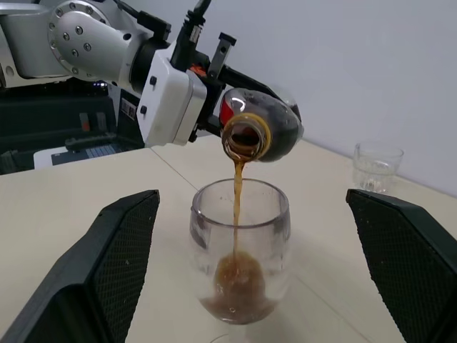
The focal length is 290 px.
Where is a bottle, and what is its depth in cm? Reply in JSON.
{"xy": [262, 128], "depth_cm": 16.9}
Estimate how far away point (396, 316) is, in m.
0.075
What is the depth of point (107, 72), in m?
0.230
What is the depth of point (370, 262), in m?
0.089
